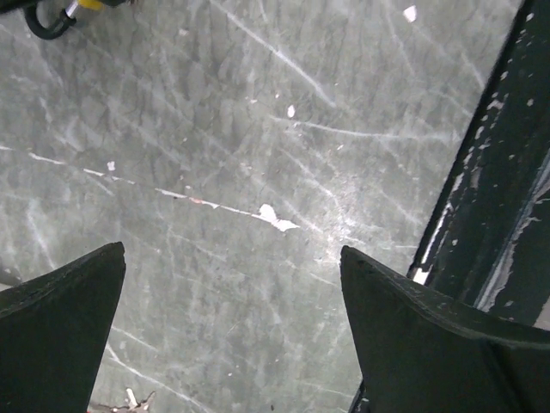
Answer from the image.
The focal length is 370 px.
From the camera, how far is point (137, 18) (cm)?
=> Approximately 25.3 cm.
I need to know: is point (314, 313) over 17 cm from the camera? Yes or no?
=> yes
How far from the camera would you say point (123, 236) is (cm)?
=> Somewhere near 29.1 cm.
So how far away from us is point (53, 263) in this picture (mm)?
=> Maybe 291 mm.
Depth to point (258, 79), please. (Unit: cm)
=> About 27.1 cm.
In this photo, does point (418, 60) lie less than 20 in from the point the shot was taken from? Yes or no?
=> yes
